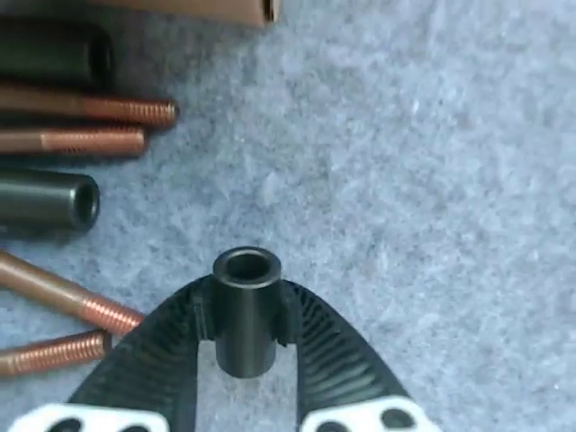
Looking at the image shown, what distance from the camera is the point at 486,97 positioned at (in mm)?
132

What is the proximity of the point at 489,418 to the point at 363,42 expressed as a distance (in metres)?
0.135

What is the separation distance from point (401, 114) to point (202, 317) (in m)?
0.089

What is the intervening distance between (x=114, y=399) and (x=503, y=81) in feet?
0.456

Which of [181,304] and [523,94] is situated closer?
[181,304]

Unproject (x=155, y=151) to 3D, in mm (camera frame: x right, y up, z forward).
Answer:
(-48, 22, 139)

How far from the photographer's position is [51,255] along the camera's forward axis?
143 millimetres

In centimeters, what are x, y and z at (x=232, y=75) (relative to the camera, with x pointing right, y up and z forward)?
(-2.1, 4.7, 13.5)

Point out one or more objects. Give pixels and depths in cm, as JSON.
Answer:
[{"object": "loose sleeve", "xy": [50, 199], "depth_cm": 12.6}, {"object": "black sleeve", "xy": [246, 316], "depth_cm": 10.7}]

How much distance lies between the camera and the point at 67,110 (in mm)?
128

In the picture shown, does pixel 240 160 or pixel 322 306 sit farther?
pixel 240 160

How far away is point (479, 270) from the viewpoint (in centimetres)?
13.7

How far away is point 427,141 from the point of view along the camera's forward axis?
0.439 feet

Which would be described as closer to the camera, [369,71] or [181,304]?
[181,304]

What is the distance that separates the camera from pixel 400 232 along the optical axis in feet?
0.449

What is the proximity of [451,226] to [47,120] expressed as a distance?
0.451 feet

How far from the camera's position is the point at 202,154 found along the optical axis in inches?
5.43

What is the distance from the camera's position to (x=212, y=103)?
0.136 metres
